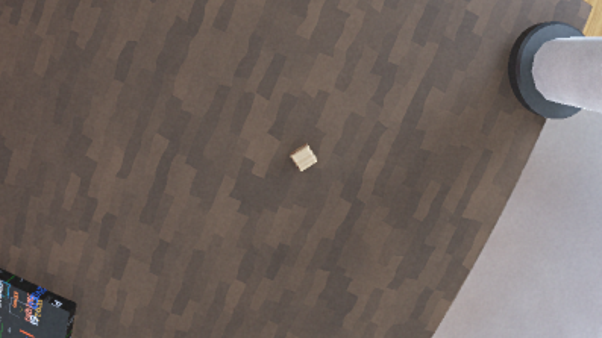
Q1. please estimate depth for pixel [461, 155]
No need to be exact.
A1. around 43 centimeters

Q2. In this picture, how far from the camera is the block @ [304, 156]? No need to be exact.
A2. around 41 centimeters

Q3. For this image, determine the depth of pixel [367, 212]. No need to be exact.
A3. around 44 centimeters

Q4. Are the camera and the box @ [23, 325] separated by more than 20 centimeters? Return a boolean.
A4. true

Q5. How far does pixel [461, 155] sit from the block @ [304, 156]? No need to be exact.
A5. around 14 centimeters

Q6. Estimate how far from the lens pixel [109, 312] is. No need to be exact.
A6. around 46 centimeters

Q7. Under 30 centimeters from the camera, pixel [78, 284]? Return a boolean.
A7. false

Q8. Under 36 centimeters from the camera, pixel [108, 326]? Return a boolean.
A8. false

